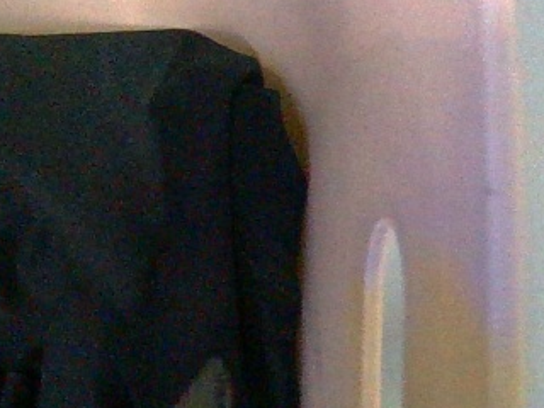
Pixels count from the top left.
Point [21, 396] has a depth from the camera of 8.1 inches.
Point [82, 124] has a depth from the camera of 7.9 inches.
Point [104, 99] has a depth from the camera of 7.8 inches.
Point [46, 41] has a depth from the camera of 8.2 inches.
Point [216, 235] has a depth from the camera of 7.6 inches.
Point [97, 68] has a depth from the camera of 8.0 inches.
